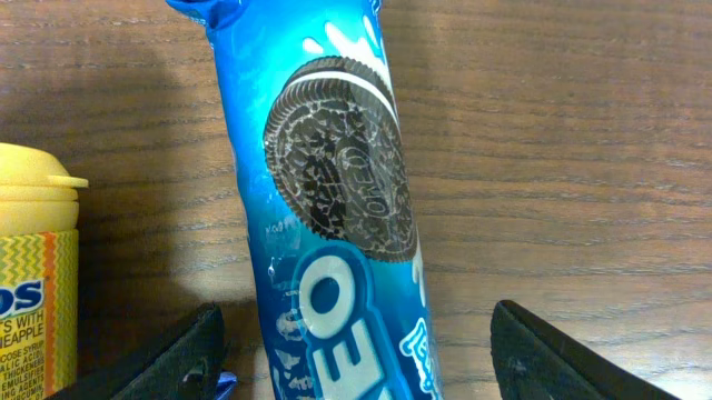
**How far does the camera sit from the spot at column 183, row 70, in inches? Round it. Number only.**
4

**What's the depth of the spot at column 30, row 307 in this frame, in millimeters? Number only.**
79

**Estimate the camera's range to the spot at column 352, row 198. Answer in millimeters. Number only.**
77

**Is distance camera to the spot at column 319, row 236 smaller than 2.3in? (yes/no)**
No

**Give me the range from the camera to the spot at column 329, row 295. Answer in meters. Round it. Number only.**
0.08

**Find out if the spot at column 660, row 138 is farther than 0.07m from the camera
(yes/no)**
Yes

